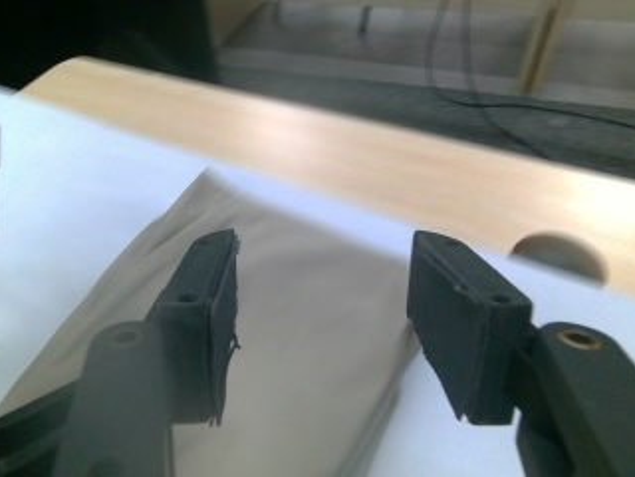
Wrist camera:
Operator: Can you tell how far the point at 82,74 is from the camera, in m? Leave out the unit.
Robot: 0.457
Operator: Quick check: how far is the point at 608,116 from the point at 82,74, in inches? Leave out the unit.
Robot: 53.2
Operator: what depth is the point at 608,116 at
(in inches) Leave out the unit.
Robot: 49.8
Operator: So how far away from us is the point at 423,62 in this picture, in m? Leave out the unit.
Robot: 1.504
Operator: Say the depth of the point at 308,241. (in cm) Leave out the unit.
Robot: 26.0
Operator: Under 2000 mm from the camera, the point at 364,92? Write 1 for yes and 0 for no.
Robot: 1
